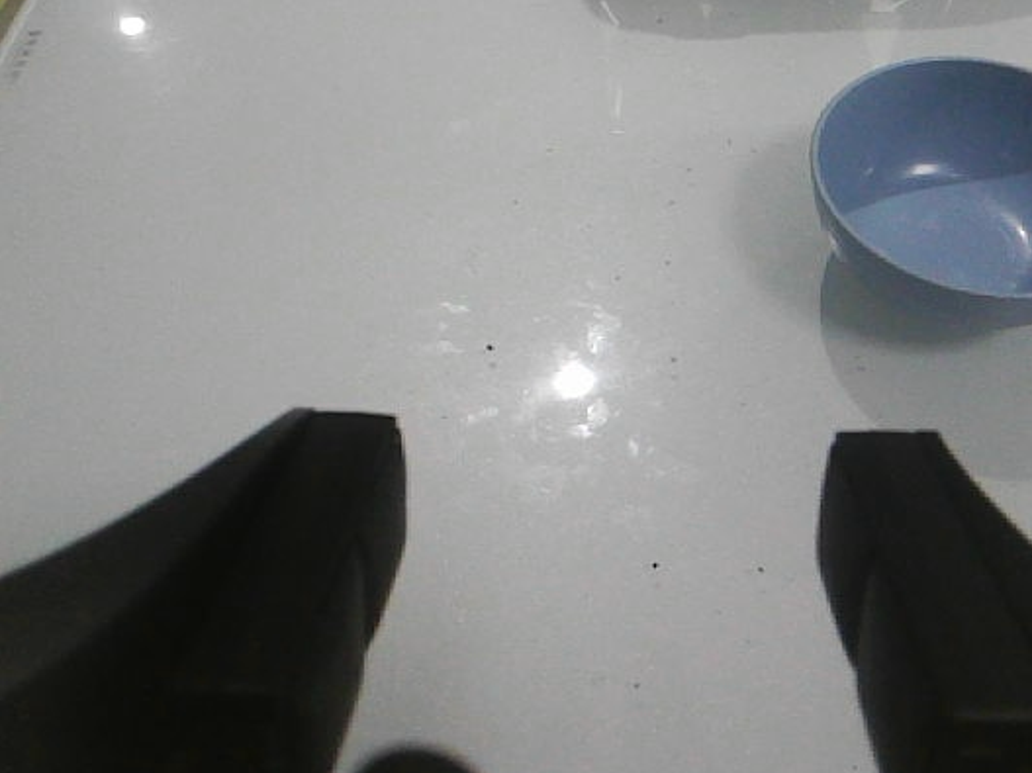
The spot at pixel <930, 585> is 25.8 cm above the table.
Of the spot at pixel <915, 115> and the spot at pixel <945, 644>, the spot at pixel <915, 115> is lower.
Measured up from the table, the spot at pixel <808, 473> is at 0.0 cm.
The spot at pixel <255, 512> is 25.6 cm above the table.
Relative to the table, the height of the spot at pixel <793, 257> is 0.0 cm.
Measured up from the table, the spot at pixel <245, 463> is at 25.6 cm.
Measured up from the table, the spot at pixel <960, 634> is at 26.1 cm.
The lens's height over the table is 34.2 cm.
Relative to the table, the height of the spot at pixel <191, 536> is 26.4 cm.
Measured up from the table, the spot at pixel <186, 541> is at 26.4 cm.
